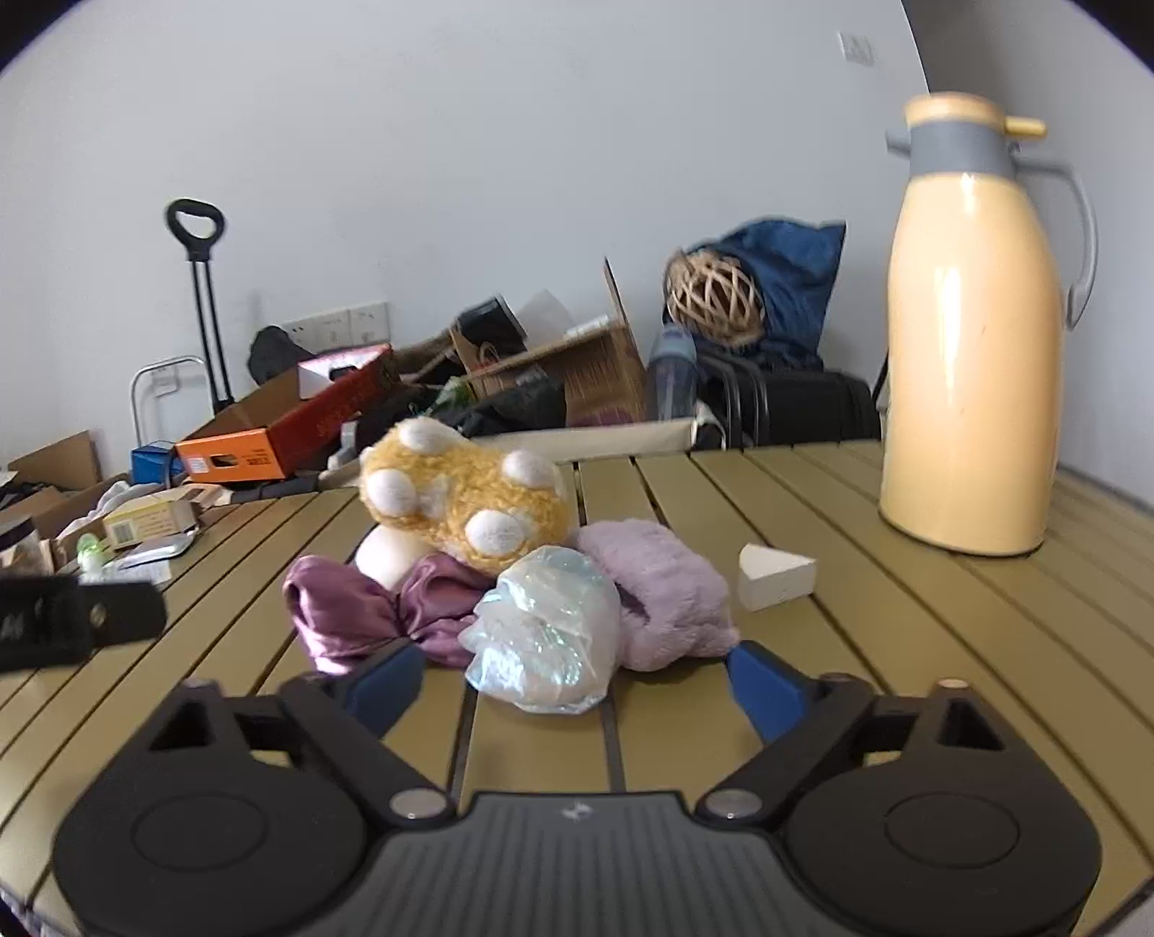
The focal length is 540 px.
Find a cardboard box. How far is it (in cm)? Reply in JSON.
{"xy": [598, 365], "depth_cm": 70.3}
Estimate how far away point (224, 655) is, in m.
0.262
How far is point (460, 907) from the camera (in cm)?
3.9
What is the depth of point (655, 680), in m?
0.227
